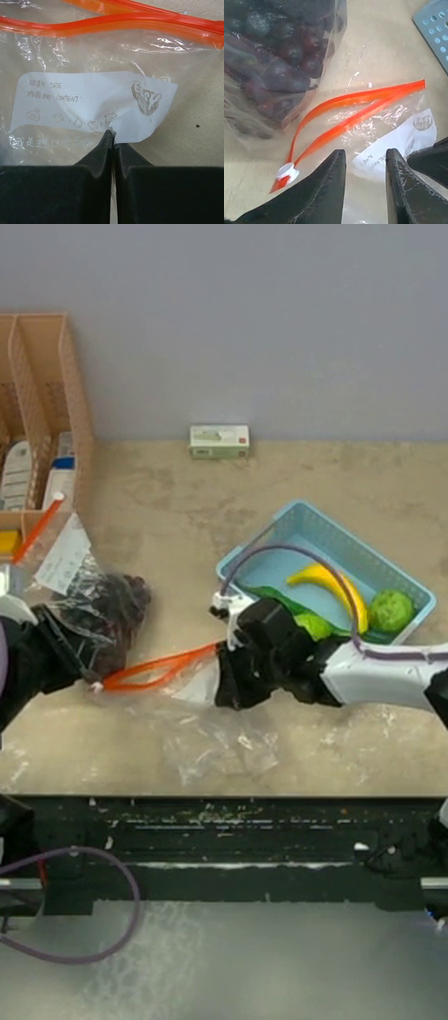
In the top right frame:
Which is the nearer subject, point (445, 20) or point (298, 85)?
point (298, 85)

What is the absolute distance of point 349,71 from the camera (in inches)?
14.35

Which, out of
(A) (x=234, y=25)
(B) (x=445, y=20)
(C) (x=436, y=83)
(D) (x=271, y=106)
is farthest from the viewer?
(C) (x=436, y=83)

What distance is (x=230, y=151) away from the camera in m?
0.304

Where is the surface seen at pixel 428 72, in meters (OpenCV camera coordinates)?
(0.130, -0.056, 0.417)

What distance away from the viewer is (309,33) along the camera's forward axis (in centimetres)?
24.0

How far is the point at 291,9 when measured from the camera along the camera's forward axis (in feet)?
0.730

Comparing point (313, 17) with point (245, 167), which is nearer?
point (313, 17)

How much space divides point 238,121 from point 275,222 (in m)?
0.191

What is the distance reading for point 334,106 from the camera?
34.8 cm

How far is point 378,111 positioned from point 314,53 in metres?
0.153

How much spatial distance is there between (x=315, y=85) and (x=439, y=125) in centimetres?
23.3

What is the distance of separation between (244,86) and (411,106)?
242mm

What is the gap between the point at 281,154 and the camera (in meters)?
0.323

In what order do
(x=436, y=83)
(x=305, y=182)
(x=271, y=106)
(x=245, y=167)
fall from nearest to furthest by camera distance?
(x=305, y=182) → (x=271, y=106) → (x=245, y=167) → (x=436, y=83)

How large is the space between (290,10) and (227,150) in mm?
150

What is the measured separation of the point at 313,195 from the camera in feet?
0.303

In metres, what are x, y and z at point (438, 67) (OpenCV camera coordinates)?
(0.147, -0.064, 0.425)

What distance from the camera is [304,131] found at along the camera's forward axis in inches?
13.20

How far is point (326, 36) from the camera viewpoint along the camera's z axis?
0.252 meters

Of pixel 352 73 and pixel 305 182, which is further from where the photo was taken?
pixel 352 73

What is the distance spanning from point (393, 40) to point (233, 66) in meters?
0.241

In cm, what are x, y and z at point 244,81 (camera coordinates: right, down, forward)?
(-6.1, -2.1, 21.9)
